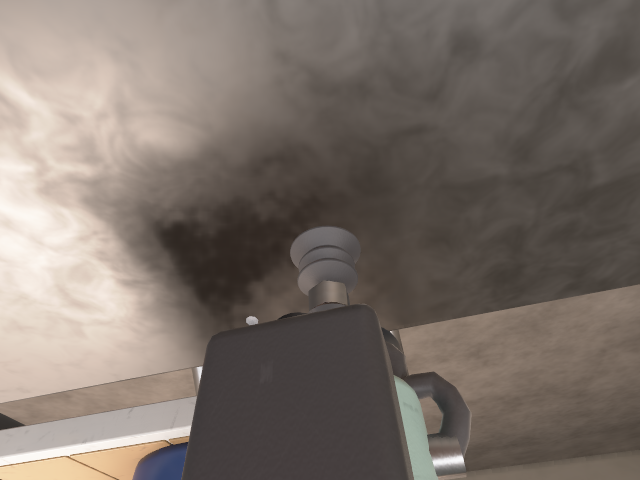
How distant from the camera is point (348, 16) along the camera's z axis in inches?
12.08

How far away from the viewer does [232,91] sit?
1.127ft

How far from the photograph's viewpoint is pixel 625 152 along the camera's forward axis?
40.6cm

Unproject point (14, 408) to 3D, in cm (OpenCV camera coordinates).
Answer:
(-187.2, 103.3, 234.4)

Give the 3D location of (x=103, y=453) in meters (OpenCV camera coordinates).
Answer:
(-0.174, 0.171, 0.307)

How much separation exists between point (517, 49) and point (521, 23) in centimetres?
2.0

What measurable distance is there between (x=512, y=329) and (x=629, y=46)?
75.45 inches

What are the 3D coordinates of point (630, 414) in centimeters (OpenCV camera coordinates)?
(231.6, 130.1, 285.2)

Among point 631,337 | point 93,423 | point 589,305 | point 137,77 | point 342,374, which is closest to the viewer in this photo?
point 342,374

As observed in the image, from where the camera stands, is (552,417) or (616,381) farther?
(552,417)

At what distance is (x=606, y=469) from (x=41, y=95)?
4663 millimetres

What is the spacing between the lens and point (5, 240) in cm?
45.1

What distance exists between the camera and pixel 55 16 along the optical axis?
0.977 feet

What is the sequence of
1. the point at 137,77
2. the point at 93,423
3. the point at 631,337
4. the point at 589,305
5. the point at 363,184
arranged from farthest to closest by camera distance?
the point at 631,337 > the point at 589,305 > the point at 363,184 > the point at 137,77 > the point at 93,423

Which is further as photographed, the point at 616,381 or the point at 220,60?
the point at 616,381

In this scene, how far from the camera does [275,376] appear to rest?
60mm

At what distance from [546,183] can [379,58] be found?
0.803ft

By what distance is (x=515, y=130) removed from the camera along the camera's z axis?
15.07 inches

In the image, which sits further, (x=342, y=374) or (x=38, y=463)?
(x=38, y=463)

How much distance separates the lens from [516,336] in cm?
203.5

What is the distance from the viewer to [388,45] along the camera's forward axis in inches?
12.72

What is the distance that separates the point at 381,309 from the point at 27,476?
0.44 meters

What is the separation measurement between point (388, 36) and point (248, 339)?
32.1 cm
